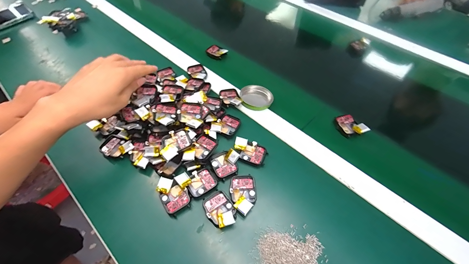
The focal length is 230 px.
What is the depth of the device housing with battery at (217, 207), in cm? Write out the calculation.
Endpoints: (210, 195), (232, 224)
True size ≈ 5.2 cm
Size in the image = √((232 - 210)² + (224 - 195)²) = 36 px
Distance from the camera = focal length × true size / size in the image = 230 × 5.2 / 36 = 33.2 cm
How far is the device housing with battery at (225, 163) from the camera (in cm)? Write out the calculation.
Endpoints: (211, 165), (239, 155)
True size ≈ 4.8 cm
Size in the image = √((239 - 211)² + (165 - 155)²) = 30 px
Distance from the camera = focal length × true size / size in the image = 230 × 4.8 / 30 = 36.8 cm
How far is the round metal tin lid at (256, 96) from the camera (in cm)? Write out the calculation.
Endpoints: (239, 96), (273, 96)
True size ≈ 6.9 cm
Size in the image = 273 - 239 = 34 px
Distance from the camera = focal length × true size / size in the image = 230 × 6.9 / 34 = 46.7 cm
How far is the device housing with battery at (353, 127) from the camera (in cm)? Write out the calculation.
Endpoints: (336, 117), (362, 134)
True size ≈ 5.7 cm
Size in the image = √((362 - 336)² + (134 - 117)²) = 31 px
Distance from the camera = focal length × true size / size in the image = 230 × 5.7 / 31 = 42.3 cm
